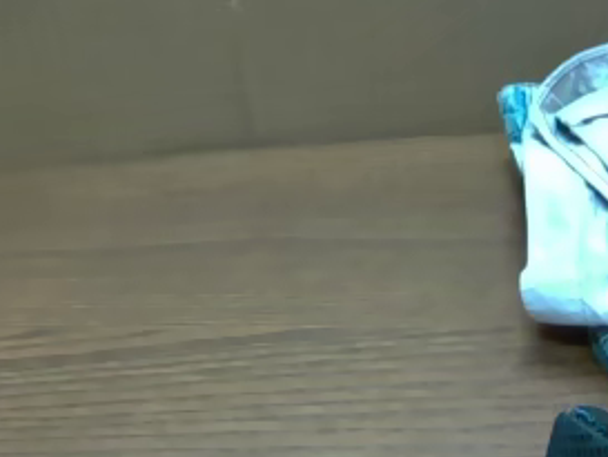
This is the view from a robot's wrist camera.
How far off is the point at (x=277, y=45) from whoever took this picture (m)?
0.598 m
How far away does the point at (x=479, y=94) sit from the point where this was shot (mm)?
617 mm
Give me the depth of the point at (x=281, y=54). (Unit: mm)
601 mm
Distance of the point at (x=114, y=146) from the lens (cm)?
65.0 cm
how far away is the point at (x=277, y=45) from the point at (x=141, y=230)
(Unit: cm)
19.5 cm
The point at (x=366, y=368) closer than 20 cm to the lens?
no
